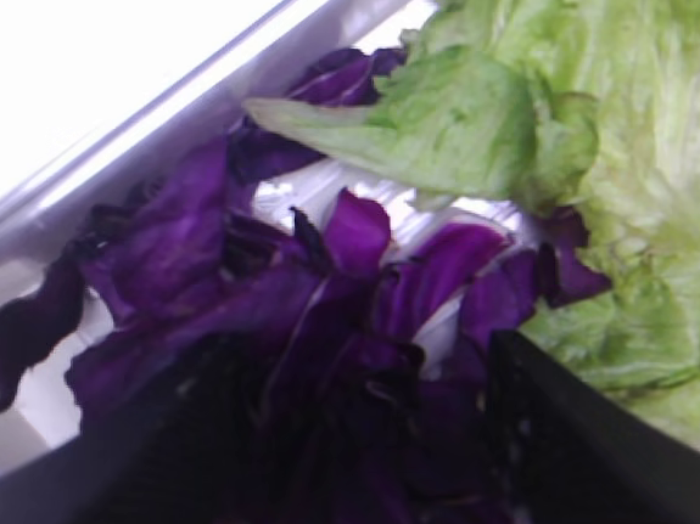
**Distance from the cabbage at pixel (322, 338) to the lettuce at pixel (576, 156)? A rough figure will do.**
6cm

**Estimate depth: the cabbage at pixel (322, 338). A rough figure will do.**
13cm

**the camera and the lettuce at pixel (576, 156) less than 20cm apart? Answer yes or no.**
yes

